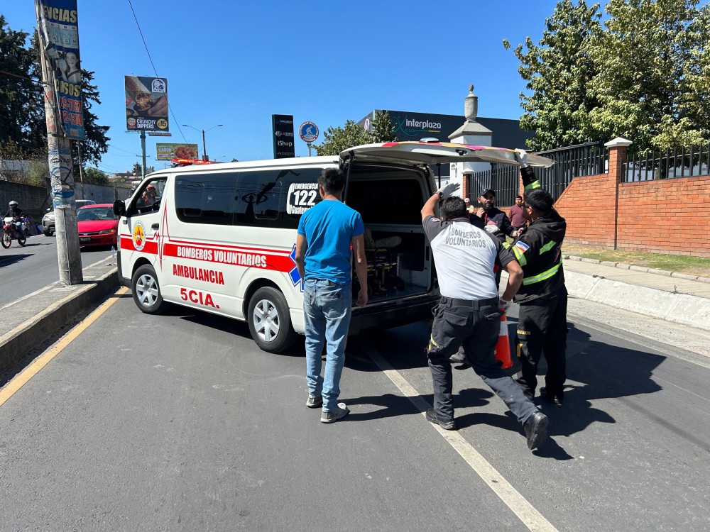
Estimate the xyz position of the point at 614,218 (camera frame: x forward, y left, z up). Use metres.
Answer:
(12.57, -6.61, 1.20)

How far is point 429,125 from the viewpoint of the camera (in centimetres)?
4859

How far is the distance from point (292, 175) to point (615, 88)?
13193 mm

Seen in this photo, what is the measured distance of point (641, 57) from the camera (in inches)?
541

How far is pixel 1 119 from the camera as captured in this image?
47.8 m

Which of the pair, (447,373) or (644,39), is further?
(644,39)

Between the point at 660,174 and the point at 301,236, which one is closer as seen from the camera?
the point at 301,236

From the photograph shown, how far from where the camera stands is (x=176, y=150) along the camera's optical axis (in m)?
53.3

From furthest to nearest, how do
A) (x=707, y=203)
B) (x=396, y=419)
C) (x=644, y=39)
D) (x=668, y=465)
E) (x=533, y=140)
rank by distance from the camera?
(x=533, y=140) > (x=644, y=39) > (x=707, y=203) > (x=396, y=419) > (x=668, y=465)

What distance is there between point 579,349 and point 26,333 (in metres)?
6.31

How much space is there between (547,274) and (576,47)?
16.3 metres

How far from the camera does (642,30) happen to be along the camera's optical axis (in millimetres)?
13469

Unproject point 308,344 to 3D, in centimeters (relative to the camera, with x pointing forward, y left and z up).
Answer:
(397, 37, -63)

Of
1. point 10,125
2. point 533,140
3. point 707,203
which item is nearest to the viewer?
point 707,203

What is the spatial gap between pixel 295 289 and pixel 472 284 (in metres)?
2.10

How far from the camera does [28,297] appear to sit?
7.57 meters

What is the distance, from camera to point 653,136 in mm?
13805

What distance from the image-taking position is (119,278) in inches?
305

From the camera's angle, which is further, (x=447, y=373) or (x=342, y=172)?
(x=342, y=172)

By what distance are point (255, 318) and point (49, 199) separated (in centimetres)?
3954

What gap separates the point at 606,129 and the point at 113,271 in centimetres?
1388

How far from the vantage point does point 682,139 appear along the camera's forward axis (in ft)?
42.1

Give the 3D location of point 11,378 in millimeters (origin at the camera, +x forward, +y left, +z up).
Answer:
(4828, 3357, -1101)
